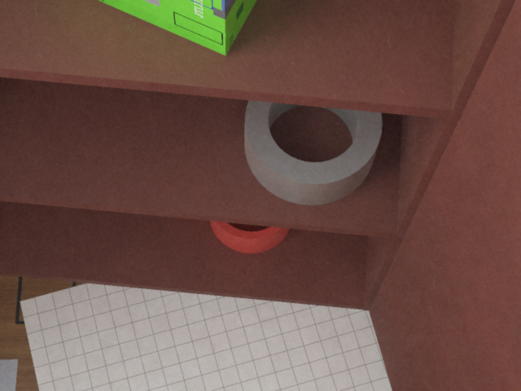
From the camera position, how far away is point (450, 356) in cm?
79.2

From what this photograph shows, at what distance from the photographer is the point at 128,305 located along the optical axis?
108.3cm

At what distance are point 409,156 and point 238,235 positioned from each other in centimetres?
27.9

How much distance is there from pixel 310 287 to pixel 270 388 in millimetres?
115

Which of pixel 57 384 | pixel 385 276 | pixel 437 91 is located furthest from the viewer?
pixel 57 384

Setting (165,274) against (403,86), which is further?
(165,274)

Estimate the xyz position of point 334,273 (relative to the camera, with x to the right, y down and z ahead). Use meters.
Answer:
(0.079, 0.084, 1.088)

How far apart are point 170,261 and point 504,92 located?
594 mm

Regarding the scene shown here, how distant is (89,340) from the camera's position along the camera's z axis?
3.503 ft

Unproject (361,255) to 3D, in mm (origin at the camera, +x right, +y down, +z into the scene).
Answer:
(109, 65, 1096)

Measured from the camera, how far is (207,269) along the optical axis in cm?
108.6

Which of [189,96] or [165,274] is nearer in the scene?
[189,96]

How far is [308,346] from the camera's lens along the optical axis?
3.512 ft

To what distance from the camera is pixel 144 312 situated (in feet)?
3.543

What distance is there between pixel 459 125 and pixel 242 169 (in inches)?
10.64

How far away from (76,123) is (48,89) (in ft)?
0.140

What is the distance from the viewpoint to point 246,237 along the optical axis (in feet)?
3.445

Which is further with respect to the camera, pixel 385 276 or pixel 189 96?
pixel 385 276

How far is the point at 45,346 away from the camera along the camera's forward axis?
1.064 meters

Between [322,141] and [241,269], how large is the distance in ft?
0.819

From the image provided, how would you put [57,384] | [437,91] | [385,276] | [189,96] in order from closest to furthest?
[437,91]
[189,96]
[385,276]
[57,384]

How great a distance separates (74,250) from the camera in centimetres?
109.1

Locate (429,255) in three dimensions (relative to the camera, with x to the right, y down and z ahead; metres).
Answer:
(0.132, 0.047, 0.788)
